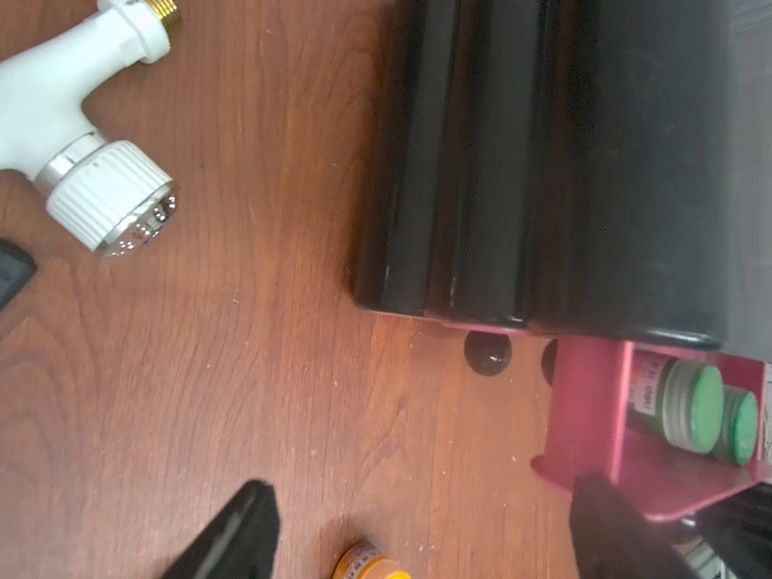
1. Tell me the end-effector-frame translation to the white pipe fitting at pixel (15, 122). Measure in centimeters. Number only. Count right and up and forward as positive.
(-13.9, 5.1, 8.9)
